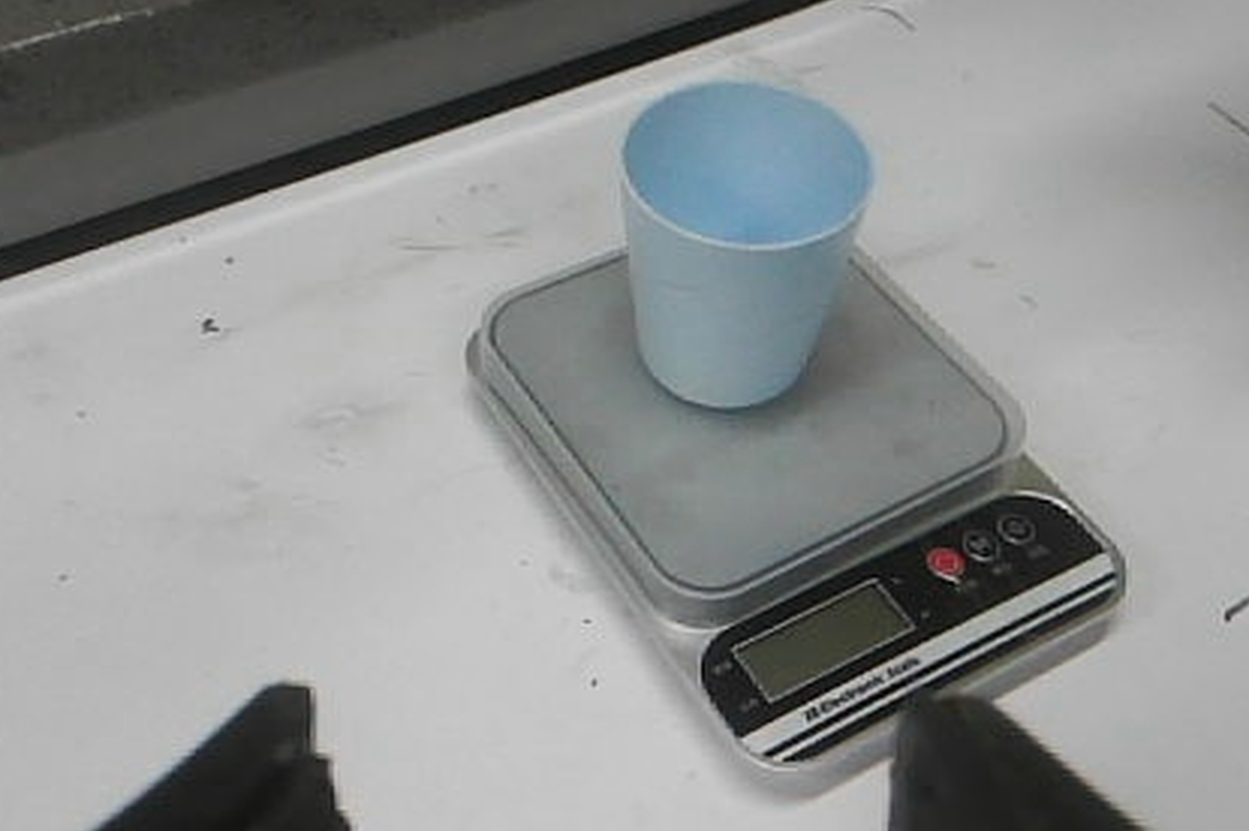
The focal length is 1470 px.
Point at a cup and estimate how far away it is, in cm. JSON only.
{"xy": [744, 176], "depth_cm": 46.9}
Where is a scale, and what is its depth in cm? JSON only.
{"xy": [847, 549], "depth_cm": 45.4}
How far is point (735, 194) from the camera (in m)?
0.47
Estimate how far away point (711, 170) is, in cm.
46.7
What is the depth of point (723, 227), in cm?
47.8
